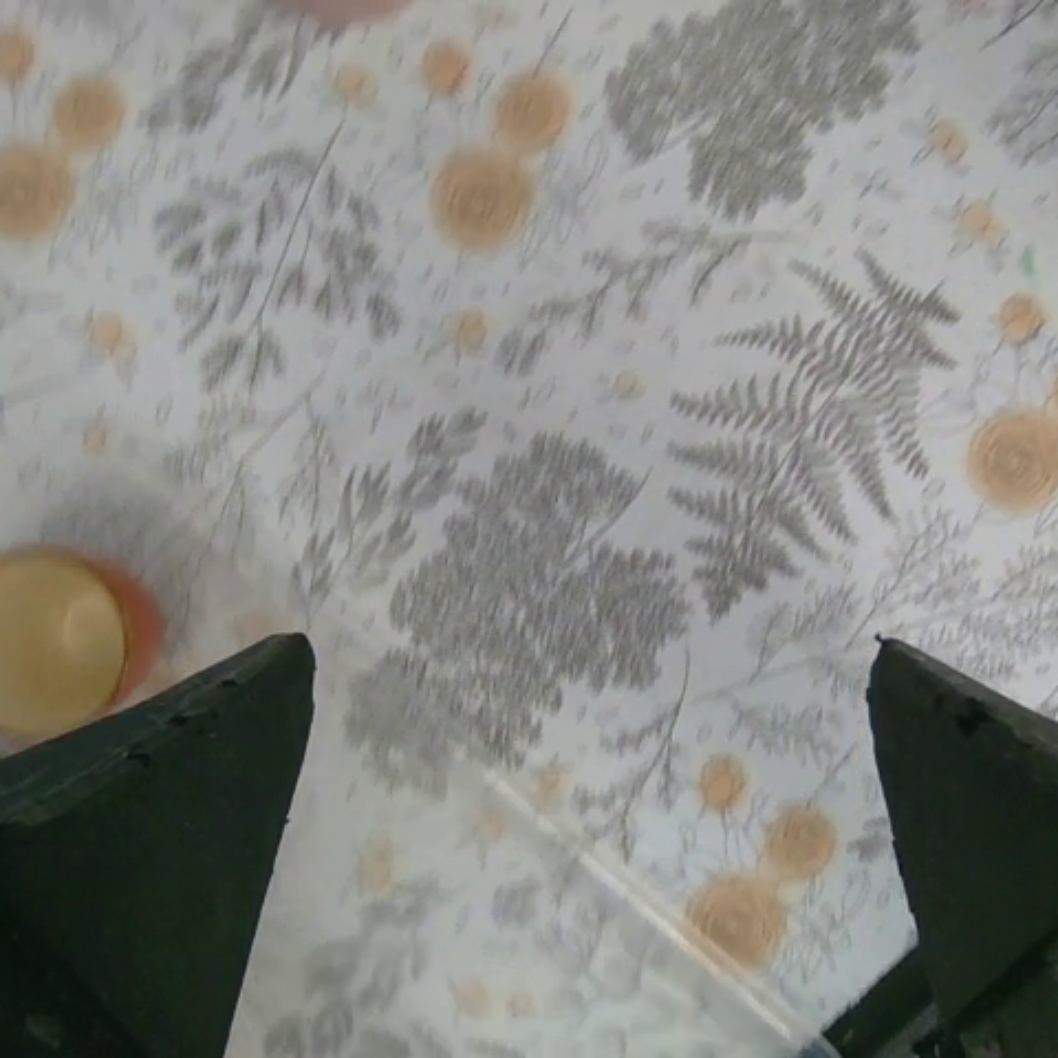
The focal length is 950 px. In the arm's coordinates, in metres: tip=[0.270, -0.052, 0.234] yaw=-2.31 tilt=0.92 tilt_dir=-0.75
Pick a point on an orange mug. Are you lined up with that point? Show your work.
Orange mug: pixel (45, 633)
Spot straight below the gripper: (584, 616)
Gap right in the image ≈ -0.181 m
Gap up in the image ≈ -0.005 m
Image right, in the arm's axes = (cos(yaw), sin(yaw)) = (cos(-2.31), sin(-2.31)) = (-0.674, -0.739)
Image up, in the arm's axes = (-sin(yaw), cos(yaw)) = (0.739, -0.674)
Move = gap right * image right + gap up * image up = -0.181 * (-0.674, -0.739) + (-0.005) * (0.739, -0.674) = (0.118, 0.137) m
Goal = tip + move = (0.270, -0.052) + (0.118, 0.137) = (0.388, 0.085) m
Distance to move = sqrt(0.118^2 + 0.137^2) = 0.181 m
Lined up (within 0.02 m)? 0.181 >= 0.02, so no
